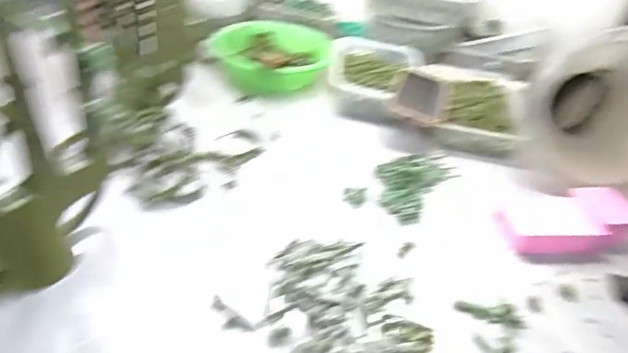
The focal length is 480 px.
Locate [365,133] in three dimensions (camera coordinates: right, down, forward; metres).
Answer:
(0.079, -0.066, 0.726)

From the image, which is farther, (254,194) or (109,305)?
(254,194)

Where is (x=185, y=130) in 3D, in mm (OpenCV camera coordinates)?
(-171, -61, 634)

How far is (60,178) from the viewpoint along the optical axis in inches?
17.45

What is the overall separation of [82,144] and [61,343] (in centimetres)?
18.2

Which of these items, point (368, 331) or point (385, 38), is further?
point (385, 38)

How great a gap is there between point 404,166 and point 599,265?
257mm

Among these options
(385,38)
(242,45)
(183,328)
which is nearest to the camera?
(183,328)

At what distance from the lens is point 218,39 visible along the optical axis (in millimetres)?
822

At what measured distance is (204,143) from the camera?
62.9cm

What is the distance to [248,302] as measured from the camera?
44.7cm

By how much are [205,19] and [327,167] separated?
43.5cm

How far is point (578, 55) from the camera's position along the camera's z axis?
66.6cm

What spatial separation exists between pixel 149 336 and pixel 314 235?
20.1 centimetres

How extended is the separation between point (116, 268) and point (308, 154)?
29.3 centimetres

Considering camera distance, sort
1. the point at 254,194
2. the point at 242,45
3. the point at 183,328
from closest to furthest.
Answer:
the point at 183,328 → the point at 254,194 → the point at 242,45

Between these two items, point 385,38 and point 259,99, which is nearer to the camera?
point 259,99

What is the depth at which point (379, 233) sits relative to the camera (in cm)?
54.9

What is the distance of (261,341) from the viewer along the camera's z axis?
16.55 inches

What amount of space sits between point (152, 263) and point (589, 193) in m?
0.541

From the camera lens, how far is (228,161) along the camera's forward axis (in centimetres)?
61.8

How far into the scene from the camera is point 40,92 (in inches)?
16.10

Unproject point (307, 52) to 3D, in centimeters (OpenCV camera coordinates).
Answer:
(-1.2, -22.5, 86.2)
